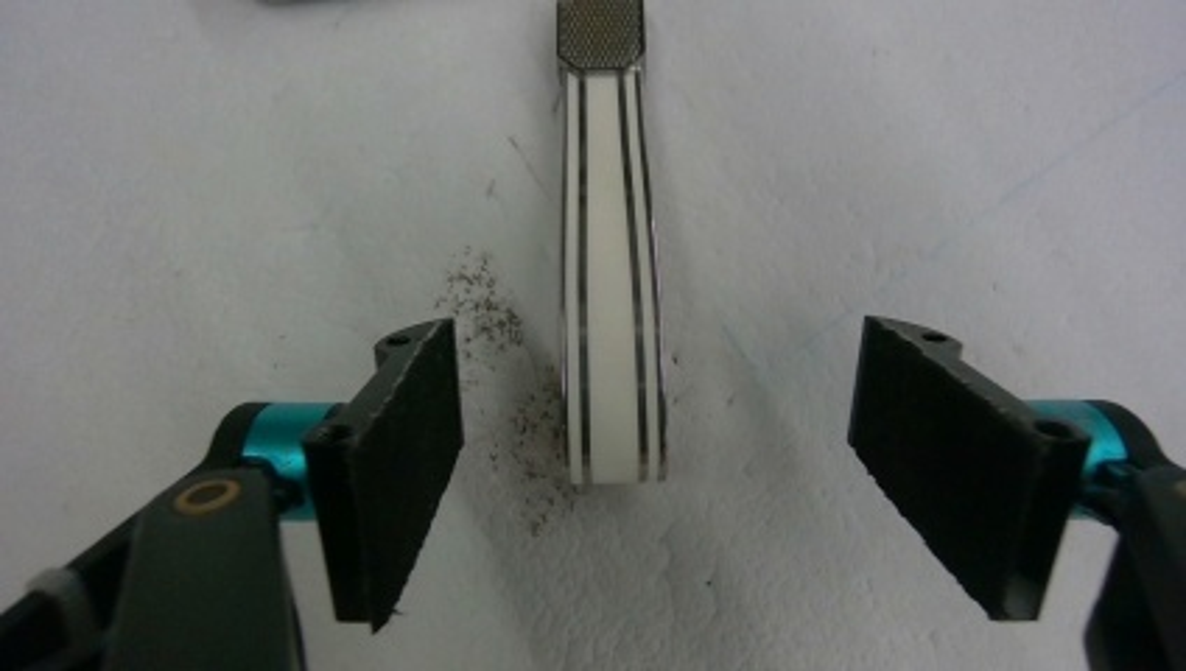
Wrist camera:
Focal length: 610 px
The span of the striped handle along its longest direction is seven centimetres.
